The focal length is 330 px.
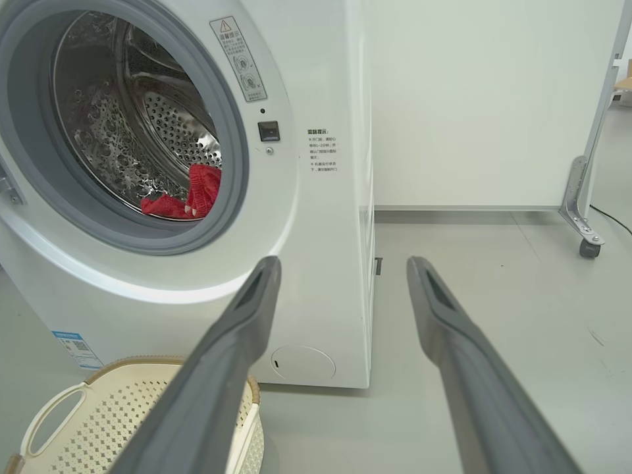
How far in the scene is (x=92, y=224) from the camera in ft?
1.526

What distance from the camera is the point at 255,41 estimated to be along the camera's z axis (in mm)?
315

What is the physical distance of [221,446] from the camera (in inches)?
2.51

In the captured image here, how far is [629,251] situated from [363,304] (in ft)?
2.815

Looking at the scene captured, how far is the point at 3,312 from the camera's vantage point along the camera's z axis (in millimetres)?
901

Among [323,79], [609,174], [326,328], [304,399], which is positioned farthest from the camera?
[609,174]

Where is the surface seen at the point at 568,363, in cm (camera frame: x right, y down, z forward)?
(46.7, 23.4, 54.8)

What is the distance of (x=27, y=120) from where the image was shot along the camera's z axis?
42.9 centimetres

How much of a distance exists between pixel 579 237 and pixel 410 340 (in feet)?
2.178

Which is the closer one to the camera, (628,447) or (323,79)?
(323,79)

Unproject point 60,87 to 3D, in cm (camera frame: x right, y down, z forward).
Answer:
(-35.7, -20.8, 46.7)

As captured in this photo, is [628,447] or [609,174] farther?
[609,174]

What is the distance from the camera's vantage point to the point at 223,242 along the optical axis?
1.450 ft

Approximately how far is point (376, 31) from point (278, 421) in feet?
2.872

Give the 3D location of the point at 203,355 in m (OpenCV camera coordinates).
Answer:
(-0.026, 0.027, 0.072)

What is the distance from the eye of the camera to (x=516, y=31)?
732mm

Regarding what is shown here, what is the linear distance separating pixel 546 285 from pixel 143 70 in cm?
103.5

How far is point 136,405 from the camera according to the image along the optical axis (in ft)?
1.720

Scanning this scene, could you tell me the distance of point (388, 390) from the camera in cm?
55.6

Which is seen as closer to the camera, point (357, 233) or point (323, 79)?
point (323, 79)

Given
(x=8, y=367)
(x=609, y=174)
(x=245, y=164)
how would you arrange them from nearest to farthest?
(x=245, y=164)
(x=8, y=367)
(x=609, y=174)

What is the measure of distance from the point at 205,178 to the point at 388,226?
73.9cm

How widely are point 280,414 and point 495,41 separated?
3.039 ft
